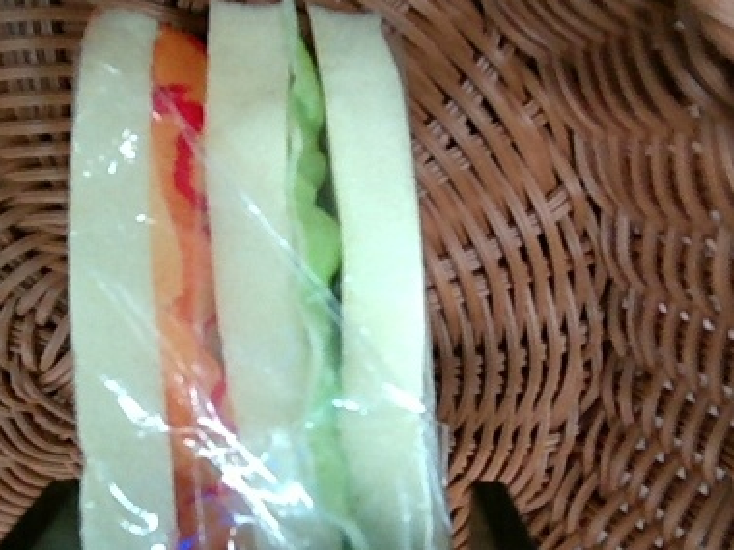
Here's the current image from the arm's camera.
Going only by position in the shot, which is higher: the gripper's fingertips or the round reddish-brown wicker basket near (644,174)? The round reddish-brown wicker basket near (644,174) is higher in the shot.
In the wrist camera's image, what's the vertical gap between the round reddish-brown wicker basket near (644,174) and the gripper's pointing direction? Should be 0.072m up.
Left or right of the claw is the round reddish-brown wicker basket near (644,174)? That's right.
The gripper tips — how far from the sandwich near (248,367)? Distance is 0.073m.
